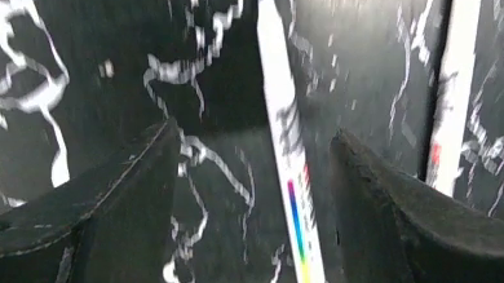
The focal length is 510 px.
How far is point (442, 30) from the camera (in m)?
0.171
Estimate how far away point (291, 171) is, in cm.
17.7
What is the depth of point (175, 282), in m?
0.206
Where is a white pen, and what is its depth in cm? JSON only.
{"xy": [460, 51], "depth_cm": 16.6}
